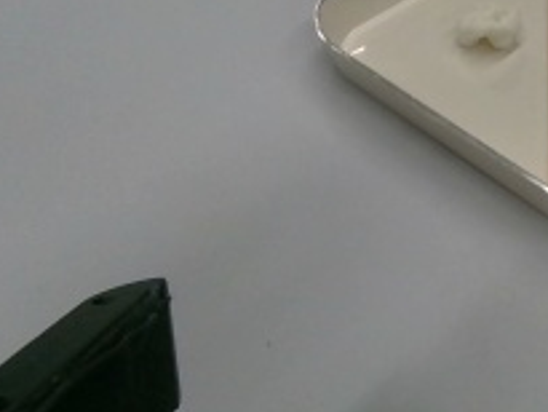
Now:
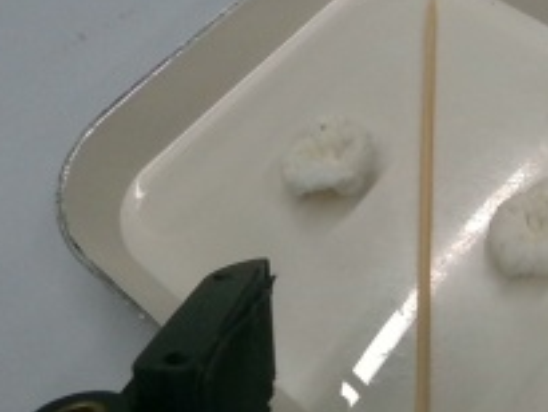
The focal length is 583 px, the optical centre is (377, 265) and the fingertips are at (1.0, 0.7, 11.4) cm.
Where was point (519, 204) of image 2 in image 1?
out of view
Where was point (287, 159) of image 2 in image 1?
[461, 21]
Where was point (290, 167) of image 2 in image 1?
[464, 23]
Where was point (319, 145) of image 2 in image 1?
[483, 15]
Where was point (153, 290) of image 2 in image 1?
[376, 77]
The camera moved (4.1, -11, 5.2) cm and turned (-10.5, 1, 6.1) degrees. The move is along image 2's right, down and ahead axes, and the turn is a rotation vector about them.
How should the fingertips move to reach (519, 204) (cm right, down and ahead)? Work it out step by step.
Match in image 1: out of view, so can't triangulate
Estimated depth ≈ 14.6 cm
Right of the camera = (x − centre x) × depth / focal length = (519 − 377) × 14.6 / 583 = 3.6 cm
Down from the camera = (y − centre y) × depth / focal length = (204 − 265) × 14.6 / 583 = -1.5 cm
From the fingertips = (right, down, depth) − fingertips = (3.6, -1.5, 14.6) − (1.0, 0.7, 11.4) = (2.6, -2.2, 3.2) cm
Would closing now pinch that exact spot? no
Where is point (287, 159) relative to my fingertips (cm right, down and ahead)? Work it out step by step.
Match in image 1: (461, 21)
Lens distortion: small
Corrected for the turn = (461, 21) rotated by (10.5, -1, -6.1) degrees = (424, -124)
Shift in y = -124 − 159 = -283 px
Pixels from centre = -124 − 265 = -389 px
Depth = (focal length × move down − pixels from centre × move ahead) / shift = (583 × (-11) − (-389) × 5.2) / (-283) = (-6413 − (-2022.8)) / (-283) = -4390.2 / (-283) = 15.5 cm
Right of the camera = (x − centre x) × depth / focal length = (287 − 377) × 15.5 / 583 = -2.4 cm
Down from the camera = (y − centre y) × depth / focal length = (159 − 265) × 15.5 / 583 = -2.8 cm
From the fingertips = (right, down, depth) − fingertips = (-2.4, -2.8, 15.5) − (1.0, 0.7, 11.4) = (-3.4, -3.5, 4.1) cm
Would closing now pinch that exact spot? no
